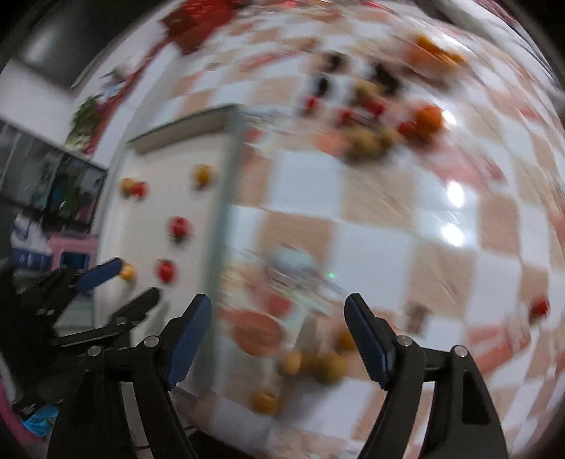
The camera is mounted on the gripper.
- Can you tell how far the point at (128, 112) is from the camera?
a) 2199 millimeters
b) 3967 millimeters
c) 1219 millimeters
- c
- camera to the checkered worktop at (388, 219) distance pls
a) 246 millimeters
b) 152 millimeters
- b
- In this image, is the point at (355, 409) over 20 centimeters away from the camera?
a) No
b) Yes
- a
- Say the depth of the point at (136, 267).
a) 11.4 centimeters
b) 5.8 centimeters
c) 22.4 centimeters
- c
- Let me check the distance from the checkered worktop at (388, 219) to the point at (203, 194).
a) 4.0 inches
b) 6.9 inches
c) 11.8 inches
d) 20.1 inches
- b
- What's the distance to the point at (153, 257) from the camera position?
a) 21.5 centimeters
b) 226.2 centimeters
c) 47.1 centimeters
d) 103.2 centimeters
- a
